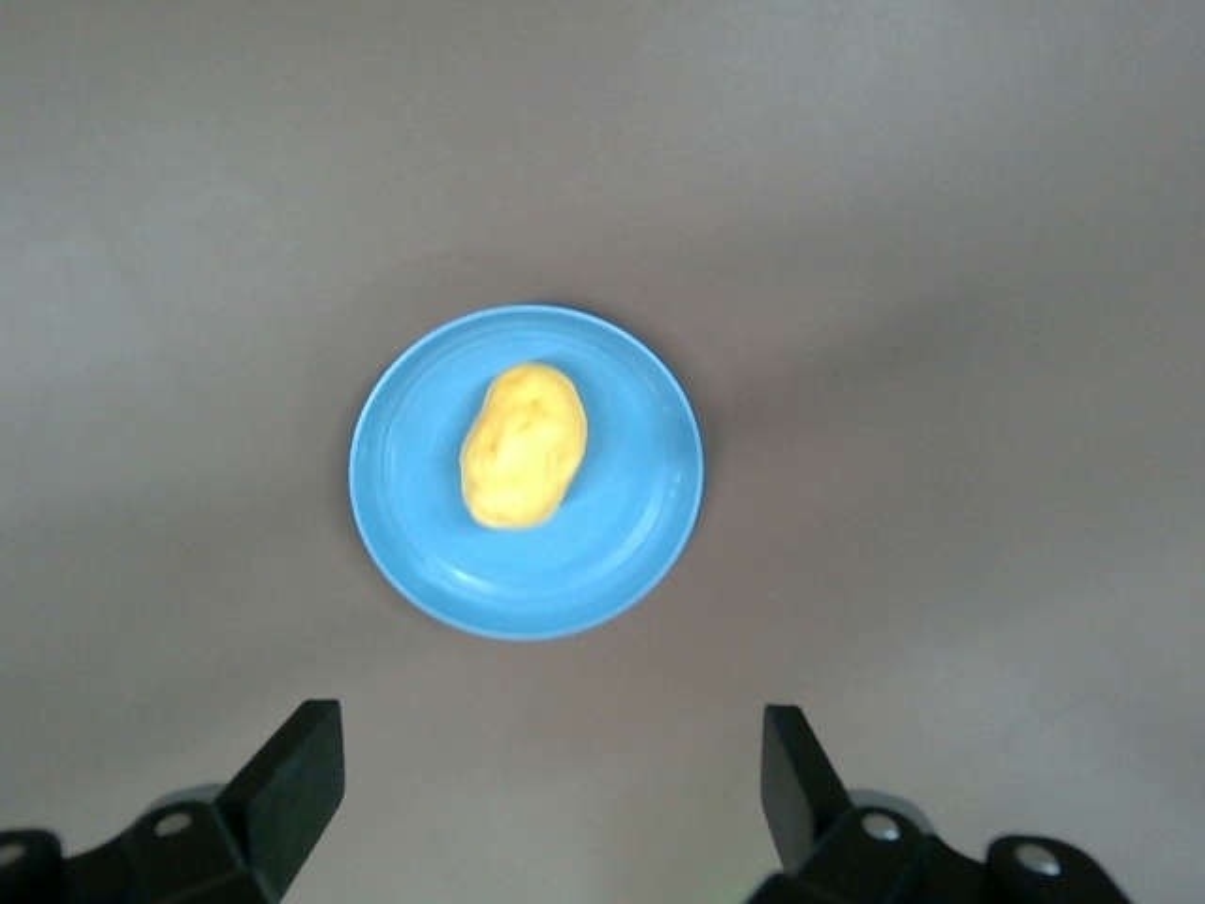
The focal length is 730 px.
### Is the width of the potato near (522, 445) above 100 mm? Return a boolean.
False

### What's the overall length of the potato near (522, 445)? (Unit: mm) Roughly is fine.
It comes to about 92 mm.

